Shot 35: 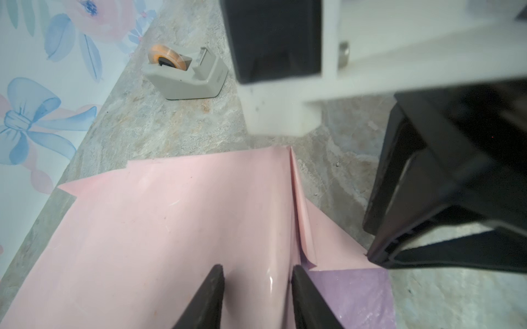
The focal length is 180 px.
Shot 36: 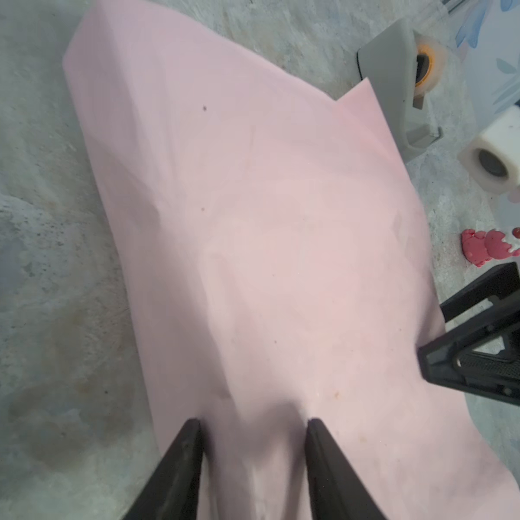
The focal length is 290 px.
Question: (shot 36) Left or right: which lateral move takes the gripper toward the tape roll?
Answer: right

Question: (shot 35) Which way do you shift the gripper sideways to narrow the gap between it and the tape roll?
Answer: left

